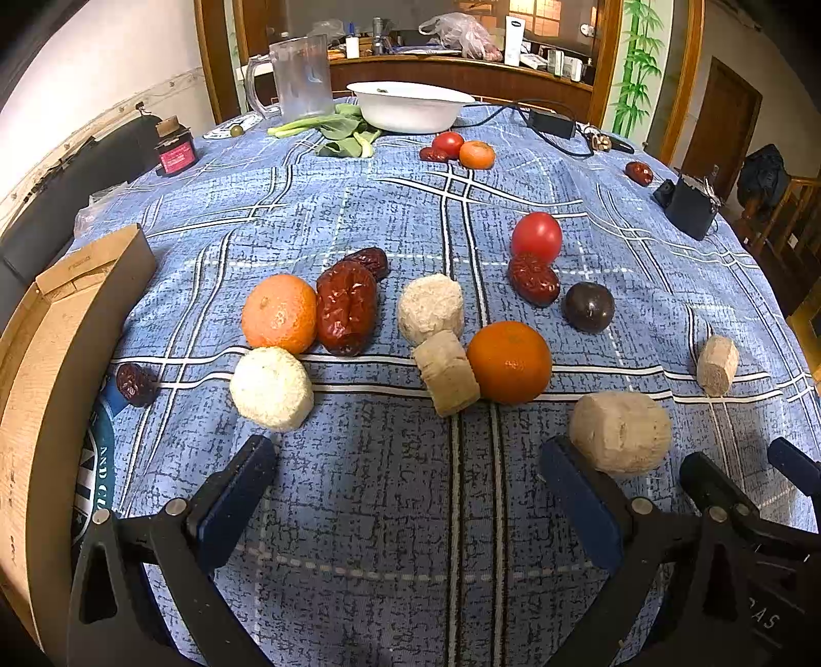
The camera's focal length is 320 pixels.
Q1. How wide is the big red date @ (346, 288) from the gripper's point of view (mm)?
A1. About 25 mm.

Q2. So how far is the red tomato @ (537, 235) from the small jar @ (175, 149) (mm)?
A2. About 471 mm.

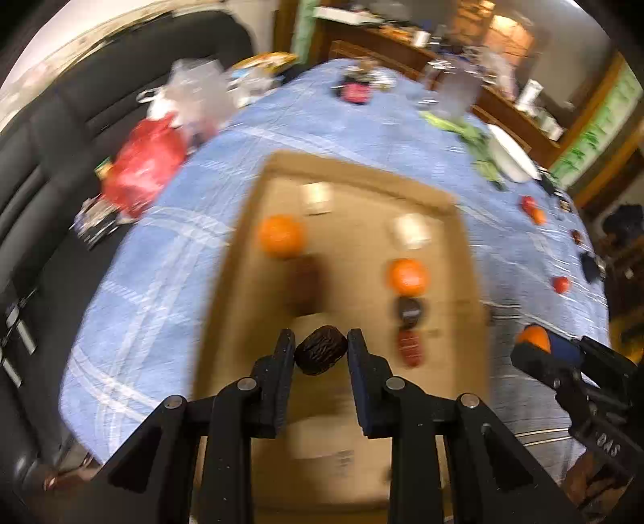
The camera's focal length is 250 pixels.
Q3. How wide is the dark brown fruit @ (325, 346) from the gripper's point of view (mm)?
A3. About 19 mm.

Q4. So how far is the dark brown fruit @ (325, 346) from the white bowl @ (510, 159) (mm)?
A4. About 479 mm.

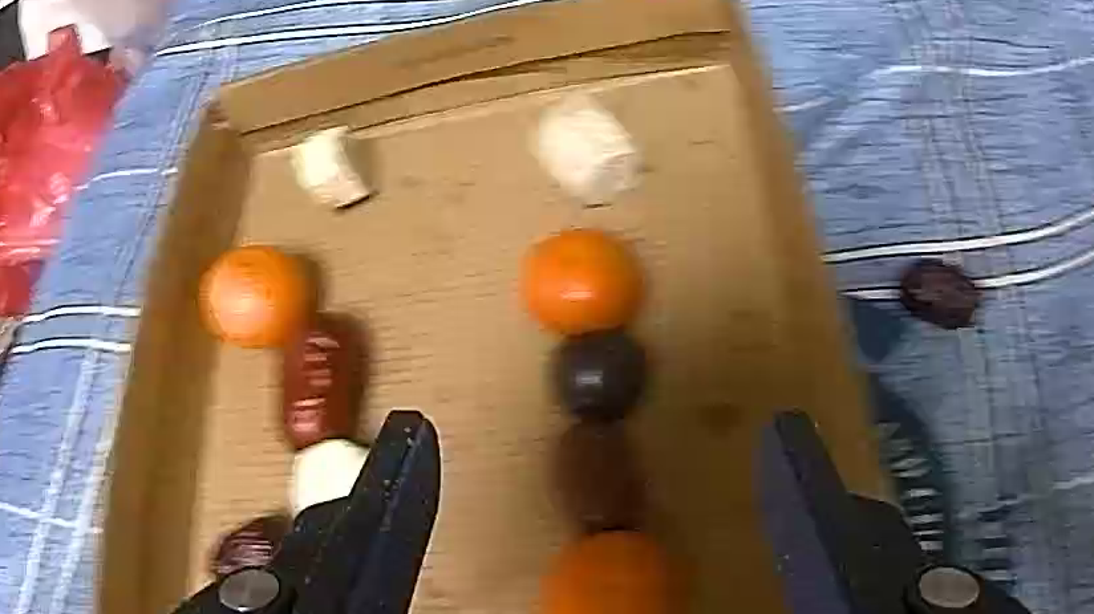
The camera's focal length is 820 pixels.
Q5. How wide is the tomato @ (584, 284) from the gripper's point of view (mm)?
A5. About 34 mm.

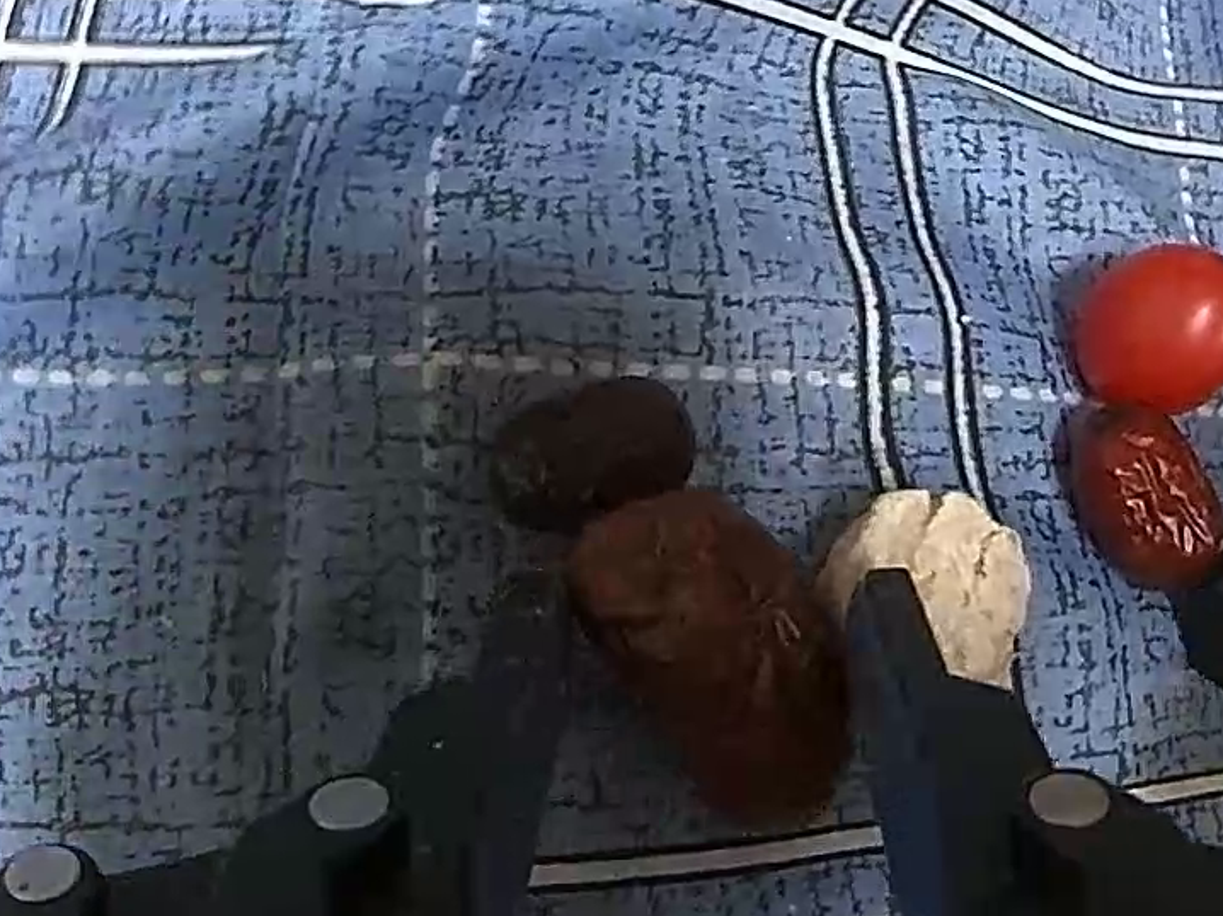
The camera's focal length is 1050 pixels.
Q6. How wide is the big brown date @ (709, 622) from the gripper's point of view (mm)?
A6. About 24 mm.

